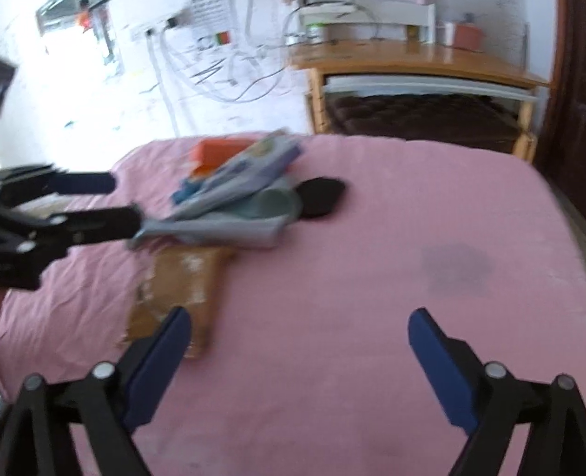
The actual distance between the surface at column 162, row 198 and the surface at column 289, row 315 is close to 20 cm.
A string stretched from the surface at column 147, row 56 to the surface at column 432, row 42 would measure 163 cm.
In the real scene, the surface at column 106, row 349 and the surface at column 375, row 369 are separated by 17 cm, point to point.
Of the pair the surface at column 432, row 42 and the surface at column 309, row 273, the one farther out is the surface at column 432, row 42.
